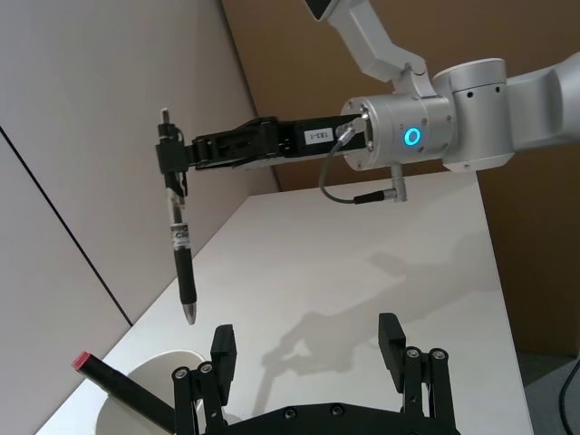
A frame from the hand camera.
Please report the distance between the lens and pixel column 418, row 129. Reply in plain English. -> Relative to the camera, pixel column 418, row 129 sits at a depth of 27.2 cm.
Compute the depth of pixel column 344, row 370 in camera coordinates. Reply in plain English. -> The depth of pixel column 344, row 370 is 38.3 cm.
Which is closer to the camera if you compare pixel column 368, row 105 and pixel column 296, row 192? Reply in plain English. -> Of pixel column 368, row 105 and pixel column 296, row 192, the lower depth value goes to pixel column 368, row 105.
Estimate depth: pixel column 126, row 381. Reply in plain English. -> Pixel column 126, row 381 lies at roughly 26.7 cm from the camera.
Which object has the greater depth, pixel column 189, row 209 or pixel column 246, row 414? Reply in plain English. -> Between pixel column 246, row 414 and pixel column 189, row 209, the one that lies farther from the camera is pixel column 189, row 209.
